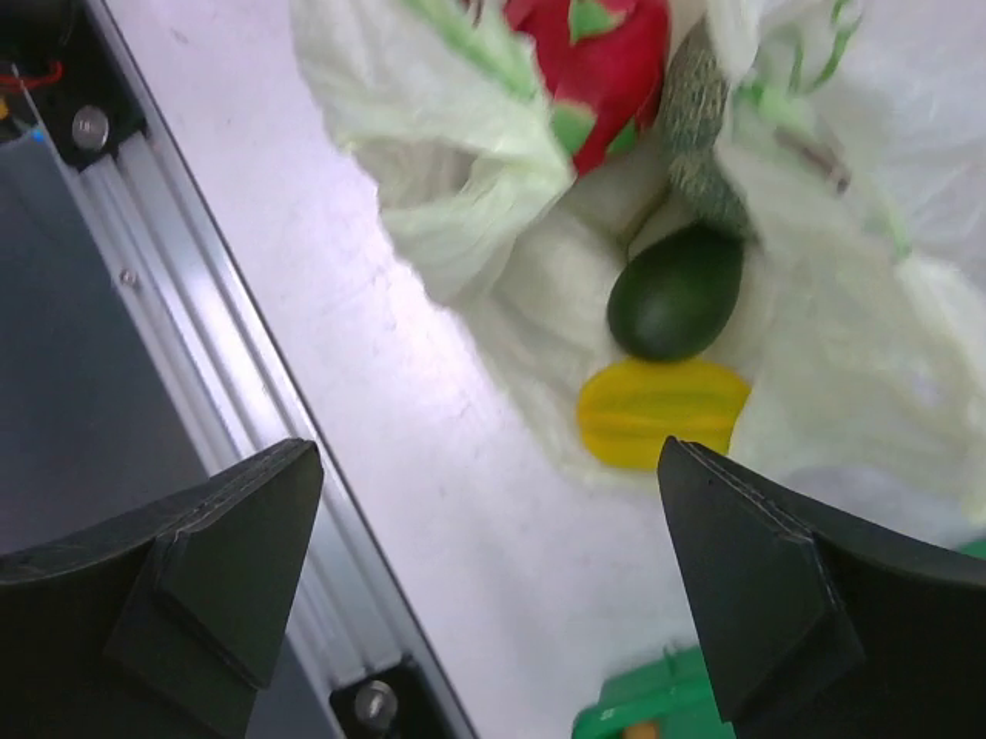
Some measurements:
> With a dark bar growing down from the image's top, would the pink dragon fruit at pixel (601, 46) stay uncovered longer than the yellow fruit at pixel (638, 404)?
No
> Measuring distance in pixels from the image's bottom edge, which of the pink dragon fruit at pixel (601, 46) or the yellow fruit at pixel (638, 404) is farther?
The pink dragon fruit
